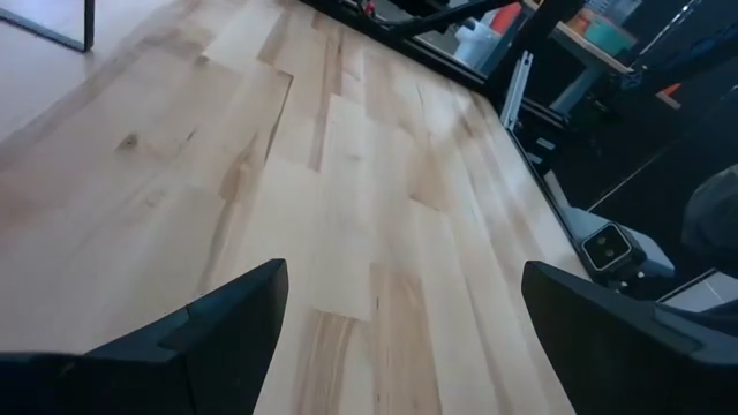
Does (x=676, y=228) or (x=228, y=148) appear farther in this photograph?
(x=676, y=228)

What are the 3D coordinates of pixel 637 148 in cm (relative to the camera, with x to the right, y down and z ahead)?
(183.3, -43.6, 256.0)

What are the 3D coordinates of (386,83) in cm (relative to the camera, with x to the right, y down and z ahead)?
(2.1, -18.2, 53.4)

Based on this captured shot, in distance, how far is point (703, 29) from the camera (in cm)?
231.2

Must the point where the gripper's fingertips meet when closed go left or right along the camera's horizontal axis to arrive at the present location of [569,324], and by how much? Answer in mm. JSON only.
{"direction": "right", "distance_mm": 35}

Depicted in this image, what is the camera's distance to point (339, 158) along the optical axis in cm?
34.3

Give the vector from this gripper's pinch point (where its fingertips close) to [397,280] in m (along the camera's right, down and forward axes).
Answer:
(0.008, 0.031, 0.159)

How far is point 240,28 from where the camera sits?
0.432 meters

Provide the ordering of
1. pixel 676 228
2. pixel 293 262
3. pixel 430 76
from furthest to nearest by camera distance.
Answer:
pixel 676 228, pixel 430 76, pixel 293 262

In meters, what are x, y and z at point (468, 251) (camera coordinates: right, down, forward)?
(0.087, 0.037, 0.336)

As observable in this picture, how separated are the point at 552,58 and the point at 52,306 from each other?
3.114m

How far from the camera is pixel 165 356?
2.17 inches

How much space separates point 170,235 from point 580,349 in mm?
203

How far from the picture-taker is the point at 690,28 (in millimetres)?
2382

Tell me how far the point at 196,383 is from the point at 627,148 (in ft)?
10.494

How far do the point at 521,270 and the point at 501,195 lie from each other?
4.90 inches

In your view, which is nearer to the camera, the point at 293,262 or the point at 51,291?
the point at 51,291

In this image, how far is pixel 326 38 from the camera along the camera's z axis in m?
0.547

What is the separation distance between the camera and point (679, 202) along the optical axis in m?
2.194

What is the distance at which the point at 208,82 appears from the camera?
327mm

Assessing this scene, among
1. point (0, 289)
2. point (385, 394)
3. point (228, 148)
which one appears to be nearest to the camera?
point (0, 289)

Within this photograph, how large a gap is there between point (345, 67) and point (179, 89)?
25.1cm

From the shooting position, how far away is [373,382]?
8.03 inches

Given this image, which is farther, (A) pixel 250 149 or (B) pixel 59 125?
(A) pixel 250 149

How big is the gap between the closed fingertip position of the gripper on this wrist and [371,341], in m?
0.127

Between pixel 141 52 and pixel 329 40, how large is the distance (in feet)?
0.949

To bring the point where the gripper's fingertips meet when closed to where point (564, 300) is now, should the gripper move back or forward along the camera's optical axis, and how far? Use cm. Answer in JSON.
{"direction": "back", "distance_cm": 2.4}
